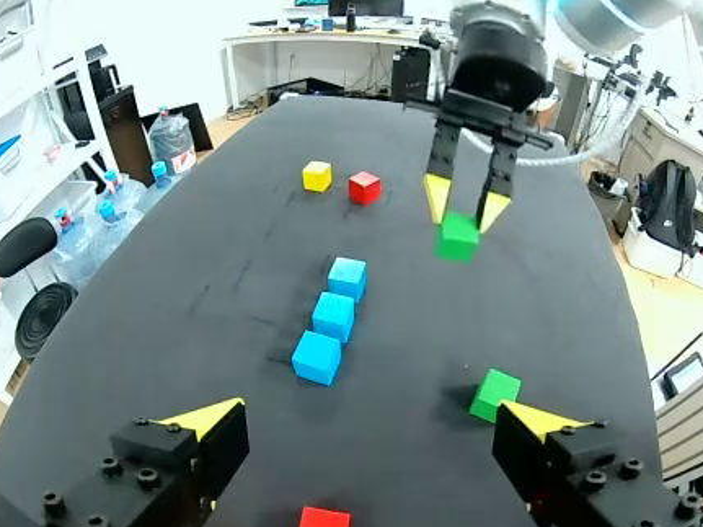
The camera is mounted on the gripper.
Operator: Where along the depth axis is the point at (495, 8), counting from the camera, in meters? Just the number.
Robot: 0.217
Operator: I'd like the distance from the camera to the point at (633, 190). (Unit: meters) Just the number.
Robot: 1.430
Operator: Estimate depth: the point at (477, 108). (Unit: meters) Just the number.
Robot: 0.249
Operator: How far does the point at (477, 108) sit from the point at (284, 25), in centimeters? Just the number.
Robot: 275.0
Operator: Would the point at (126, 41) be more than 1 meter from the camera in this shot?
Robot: yes
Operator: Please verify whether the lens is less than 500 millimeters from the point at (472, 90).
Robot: yes
